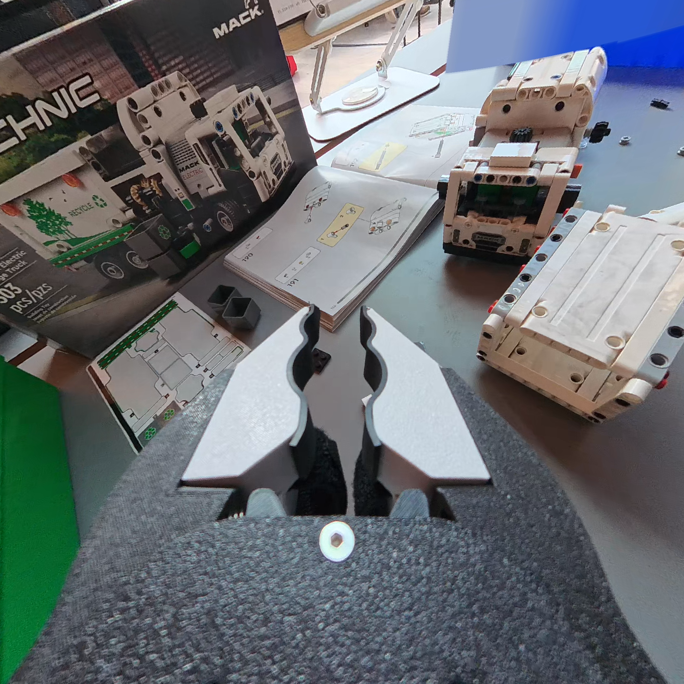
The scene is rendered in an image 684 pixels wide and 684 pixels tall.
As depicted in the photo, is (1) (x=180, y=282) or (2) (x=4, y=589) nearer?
(2) (x=4, y=589)

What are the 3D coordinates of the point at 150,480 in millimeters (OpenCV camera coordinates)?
(-42, 30, 63)

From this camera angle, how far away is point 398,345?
0.352 ft

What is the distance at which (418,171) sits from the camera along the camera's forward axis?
32.7 cm

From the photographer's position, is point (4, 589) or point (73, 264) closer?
point (4, 589)

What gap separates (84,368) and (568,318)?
408 mm

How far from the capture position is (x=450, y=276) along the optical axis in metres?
0.247

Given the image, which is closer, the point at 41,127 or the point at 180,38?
the point at 41,127

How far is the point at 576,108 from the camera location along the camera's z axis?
18.6 cm

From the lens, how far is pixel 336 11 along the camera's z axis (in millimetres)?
320

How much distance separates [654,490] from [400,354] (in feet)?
0.516

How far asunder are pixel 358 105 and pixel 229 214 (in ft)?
1.048

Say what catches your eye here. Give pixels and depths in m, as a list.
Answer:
- open instruction booklet [333, 237]: 0.303 m
- small black plate [321, 361]: 0.228 m
- white truck cab assembly [507, 200]: 0.210 m
- white body panel assembly [588, 318]: 0.140 m
- sticker sheet [166, 366]: 0.268 m
- white stand [370, 92]: 0.478 m

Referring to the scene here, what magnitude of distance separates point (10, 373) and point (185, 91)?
28.6cm

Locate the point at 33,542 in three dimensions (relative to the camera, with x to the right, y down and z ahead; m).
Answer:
(-0.183, 0.119, 0.170)

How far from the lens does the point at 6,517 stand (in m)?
0.166

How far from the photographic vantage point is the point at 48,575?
0.542 ft

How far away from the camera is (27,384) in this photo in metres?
0.251
